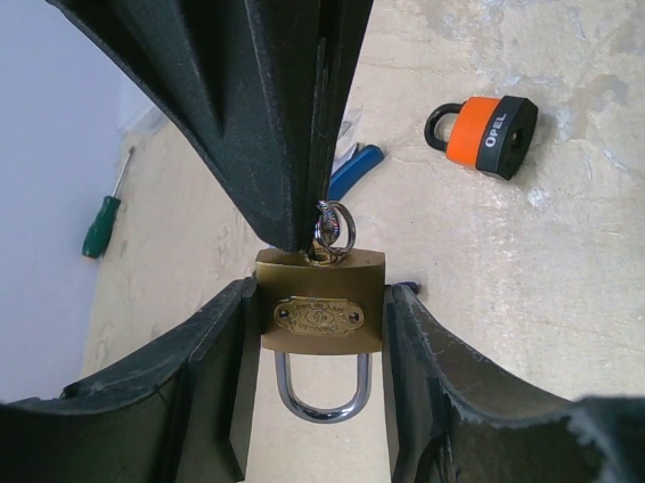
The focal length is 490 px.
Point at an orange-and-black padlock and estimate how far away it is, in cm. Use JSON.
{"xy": [494, 127], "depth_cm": 27.5}
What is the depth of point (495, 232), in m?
0.286
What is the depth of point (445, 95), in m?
0.336
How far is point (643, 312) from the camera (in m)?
0.226
